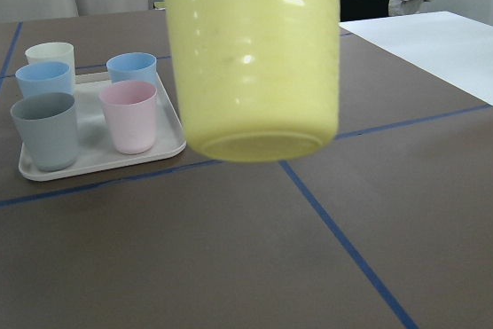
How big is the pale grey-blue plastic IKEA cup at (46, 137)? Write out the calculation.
Actual size ≈ 9.9 cm
Edge pixels: (41, 94), (50, 170)
Size in pixels = √((50 − 41)² + (170 − 94)²) = 77 px
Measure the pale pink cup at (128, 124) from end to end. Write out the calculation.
Actual size ≈ 10.0 cm
Edge pixels: (128, 81), (128, 153)
Size in pixels = 153 − 81 = 72 px
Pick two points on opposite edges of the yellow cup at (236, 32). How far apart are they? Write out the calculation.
Actual size ≈ 7.9 cm
Edge pixels: (168, 32), (338, 32)
Size in pixels = 338 − 168 = 170 px
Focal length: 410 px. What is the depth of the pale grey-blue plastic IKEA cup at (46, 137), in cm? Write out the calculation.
Distance = focal length × actual size ÷ size in pixels = 410 × 9.9 ÷ 77 = 52.7 cm
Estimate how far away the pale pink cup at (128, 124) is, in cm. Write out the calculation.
Distance = focal length × actual size ÷ size in pixels = 410 × 10.0 ÷ 72 = 56.9 cm
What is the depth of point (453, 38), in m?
1.285
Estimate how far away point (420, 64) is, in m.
1.103
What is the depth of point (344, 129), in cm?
62.3
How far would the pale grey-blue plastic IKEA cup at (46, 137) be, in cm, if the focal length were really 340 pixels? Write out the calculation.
Distance = focal length × actual size ÷ size in pixels = 340 × 9.9 ÷ 77 = 43.7 cm
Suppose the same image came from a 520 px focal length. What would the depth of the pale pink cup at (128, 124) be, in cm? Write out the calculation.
Distance = focal length × actual size ÷ size in pixels = 520 × 10.0 ÷ 72 = 72.2 cm
